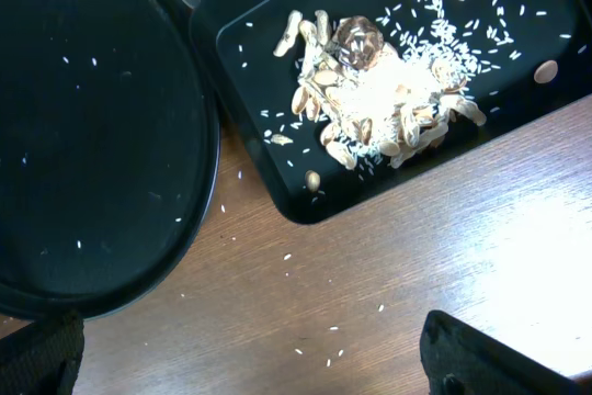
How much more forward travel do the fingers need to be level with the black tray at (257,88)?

23.9 centimetres

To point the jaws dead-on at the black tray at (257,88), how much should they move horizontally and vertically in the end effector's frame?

0.4 centimetres to the right and 3.0 centimetres up

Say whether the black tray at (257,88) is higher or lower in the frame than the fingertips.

Higher

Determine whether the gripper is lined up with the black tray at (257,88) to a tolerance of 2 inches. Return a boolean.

True

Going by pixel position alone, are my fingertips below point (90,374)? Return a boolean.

False

